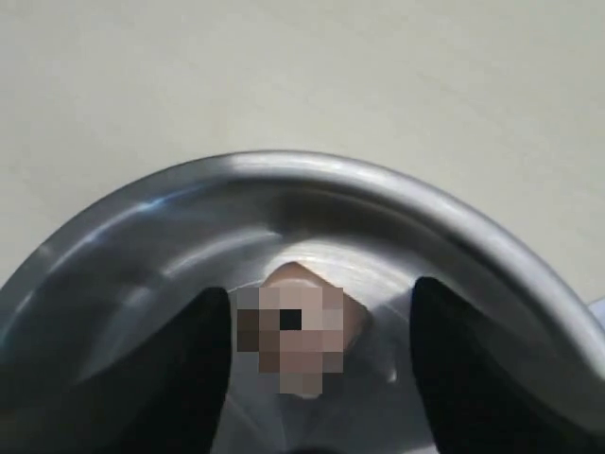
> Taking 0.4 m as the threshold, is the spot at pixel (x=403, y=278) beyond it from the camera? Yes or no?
No.
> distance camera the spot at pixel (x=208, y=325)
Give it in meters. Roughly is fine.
0.10 m, roughly.
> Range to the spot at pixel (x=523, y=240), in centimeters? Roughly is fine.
It's roughly 15 cm from the lens.
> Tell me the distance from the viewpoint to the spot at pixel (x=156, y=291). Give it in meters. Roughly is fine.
0.16 m from the camera.
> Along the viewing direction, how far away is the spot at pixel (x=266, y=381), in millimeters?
150 mm or so.
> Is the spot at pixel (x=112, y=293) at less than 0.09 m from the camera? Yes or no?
No.
